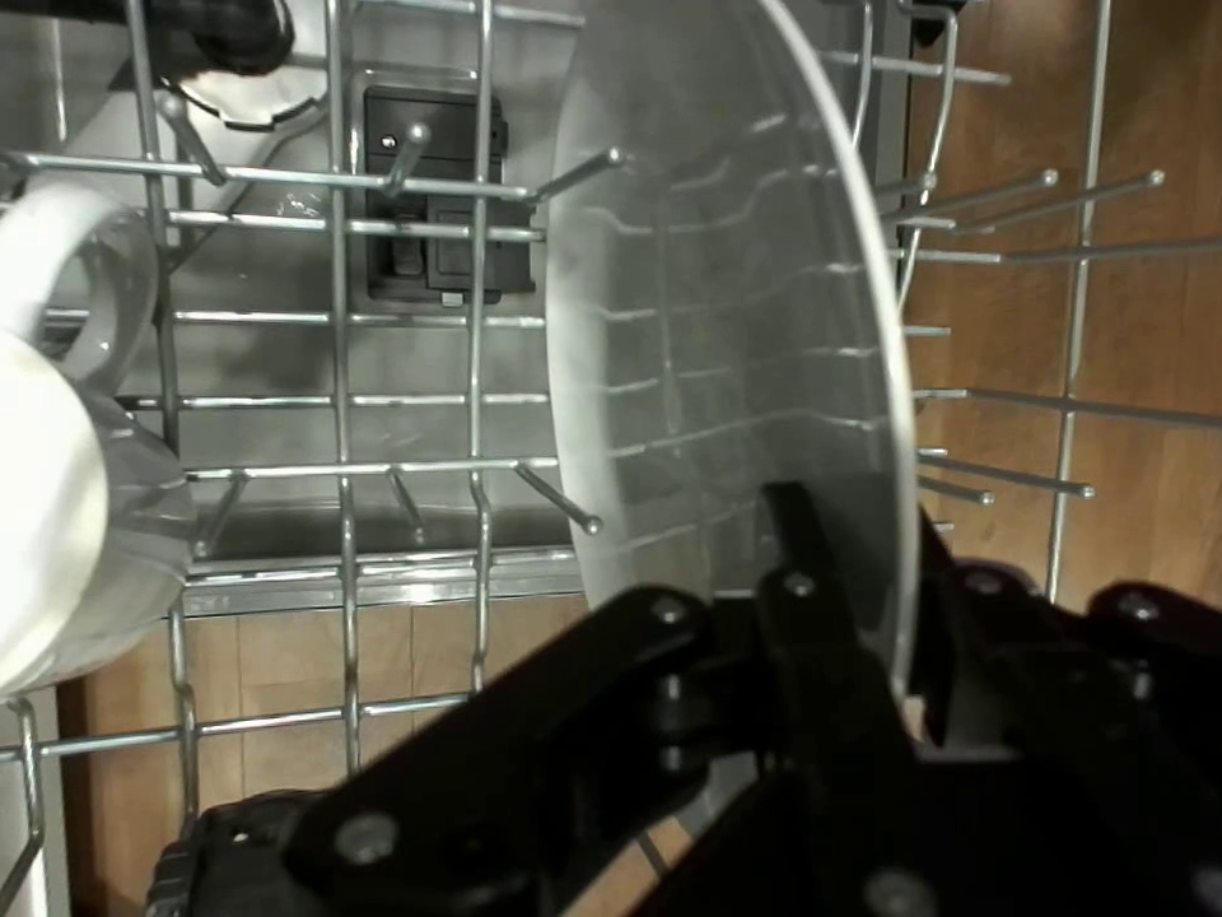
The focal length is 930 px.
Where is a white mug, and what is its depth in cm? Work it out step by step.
Position in the image: (22, 492)
Edge pixels: (25, 195), (25, 688)
Apparent span = 688 - 195 = 493 px
Actual span: about 10.1 cm
Distance from the camera = focal length * actual span / apparent span = 930 * 10.1 / 493 = 19.1 cm
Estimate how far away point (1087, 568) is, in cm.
117.8
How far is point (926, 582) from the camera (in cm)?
13.8
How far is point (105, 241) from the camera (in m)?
0.23
